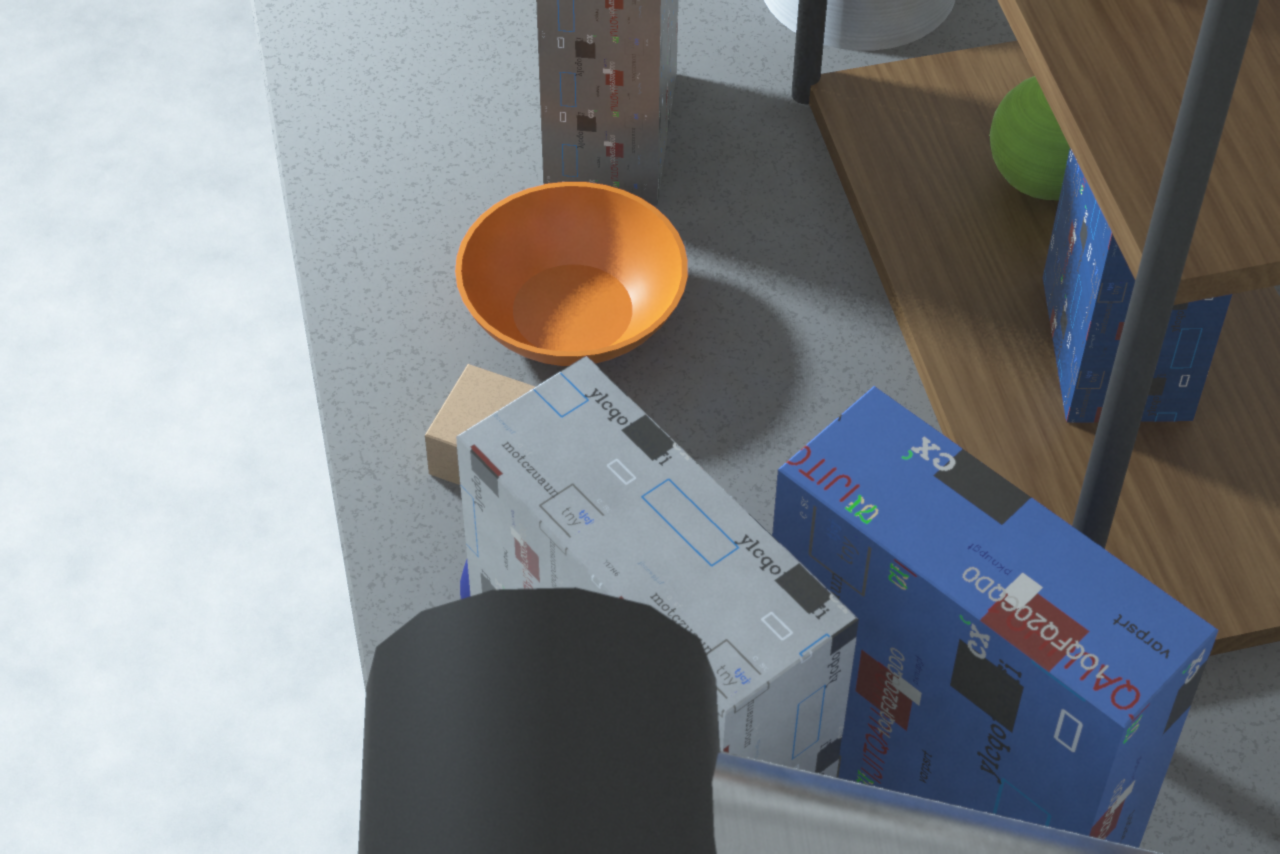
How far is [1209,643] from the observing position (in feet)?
2.807

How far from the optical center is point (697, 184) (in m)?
1.275

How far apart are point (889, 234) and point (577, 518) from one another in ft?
1.408

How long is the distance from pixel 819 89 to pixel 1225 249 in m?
0.461

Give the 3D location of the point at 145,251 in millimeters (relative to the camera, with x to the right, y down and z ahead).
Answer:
(-449, -159, 2153)

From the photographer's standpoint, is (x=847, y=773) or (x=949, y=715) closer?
(x=949, y=715)

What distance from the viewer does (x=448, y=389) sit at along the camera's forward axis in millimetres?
1188

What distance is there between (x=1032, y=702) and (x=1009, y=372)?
34.2cm

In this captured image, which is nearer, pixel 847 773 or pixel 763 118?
pixel 847 773

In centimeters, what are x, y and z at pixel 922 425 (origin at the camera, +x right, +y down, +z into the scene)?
(10.8, -0.1, 90.9)

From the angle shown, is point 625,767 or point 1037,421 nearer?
point 625,767

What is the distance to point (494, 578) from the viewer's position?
3.047 ft

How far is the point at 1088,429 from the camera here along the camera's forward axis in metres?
1.157

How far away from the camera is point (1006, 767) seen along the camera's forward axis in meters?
0.906

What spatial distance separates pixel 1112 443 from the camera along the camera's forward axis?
92.4 cm

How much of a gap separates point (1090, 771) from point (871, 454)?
14.3 centimetres

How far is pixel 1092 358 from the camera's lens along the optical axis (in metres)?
1.120
